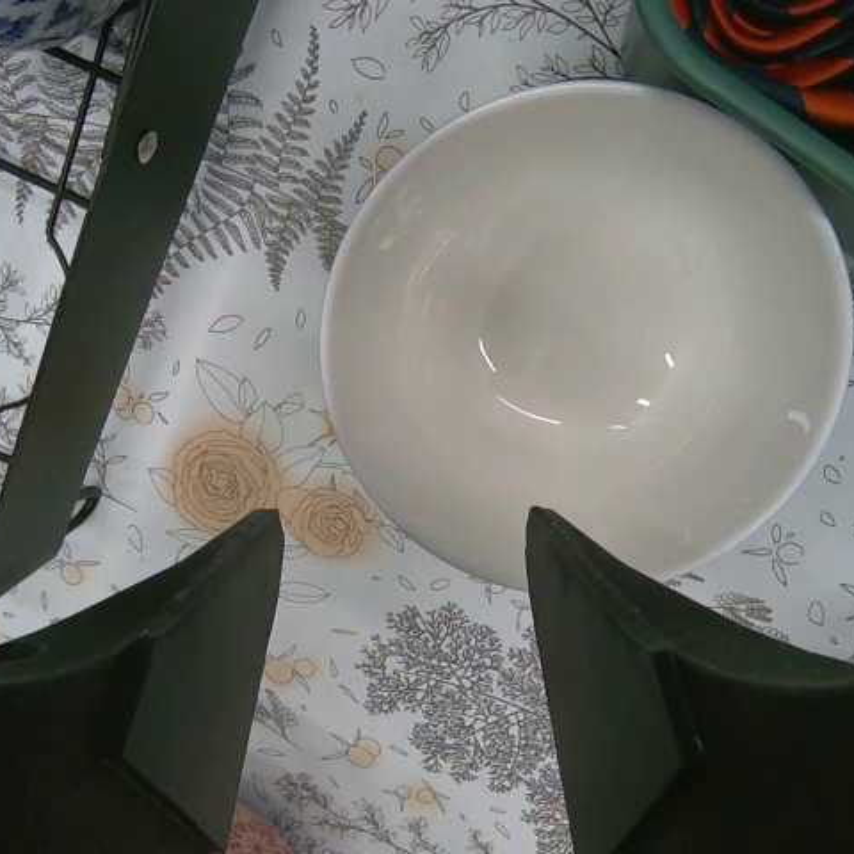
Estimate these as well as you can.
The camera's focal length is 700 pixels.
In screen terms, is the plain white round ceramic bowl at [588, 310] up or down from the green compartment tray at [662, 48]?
Down
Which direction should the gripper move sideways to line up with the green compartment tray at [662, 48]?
Right
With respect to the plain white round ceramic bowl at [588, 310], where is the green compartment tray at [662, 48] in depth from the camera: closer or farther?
Closer
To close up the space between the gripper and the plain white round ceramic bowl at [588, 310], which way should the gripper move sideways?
Right
